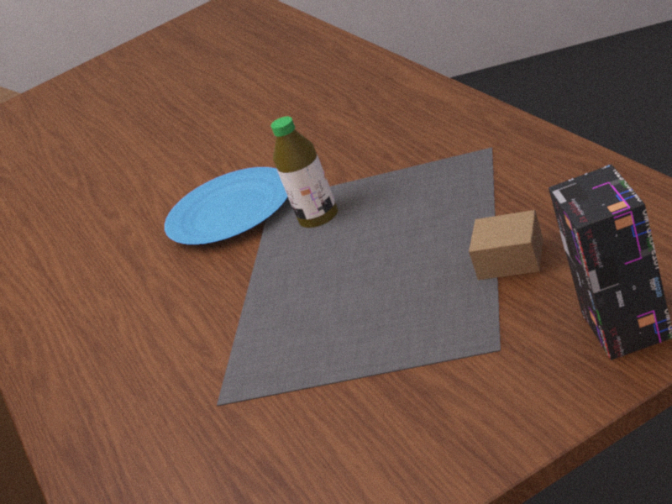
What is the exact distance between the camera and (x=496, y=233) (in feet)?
4.42

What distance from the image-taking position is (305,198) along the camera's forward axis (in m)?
1.56

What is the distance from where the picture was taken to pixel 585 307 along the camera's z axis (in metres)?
1.20

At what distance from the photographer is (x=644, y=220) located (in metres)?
1.09

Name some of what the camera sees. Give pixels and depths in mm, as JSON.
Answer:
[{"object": "box", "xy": [612, 260], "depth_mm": 1109}]

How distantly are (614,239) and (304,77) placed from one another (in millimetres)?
1043

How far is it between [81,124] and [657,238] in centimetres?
125.9

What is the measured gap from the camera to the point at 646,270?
1.12m

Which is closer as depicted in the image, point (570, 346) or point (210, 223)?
point (570, 346)

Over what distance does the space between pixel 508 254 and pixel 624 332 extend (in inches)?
8.25

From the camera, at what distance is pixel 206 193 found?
5.767ft

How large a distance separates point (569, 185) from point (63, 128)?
1.33m

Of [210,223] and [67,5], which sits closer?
[210,223]

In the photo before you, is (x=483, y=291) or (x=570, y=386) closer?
(x=570, y=386)

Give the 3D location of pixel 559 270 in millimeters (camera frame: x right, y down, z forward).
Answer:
(258, 21, 1325)

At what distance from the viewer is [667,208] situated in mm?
1356

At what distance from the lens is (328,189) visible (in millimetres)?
1578

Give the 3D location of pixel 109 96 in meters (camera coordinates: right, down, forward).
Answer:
(-0.451, -0.311, 2.290)
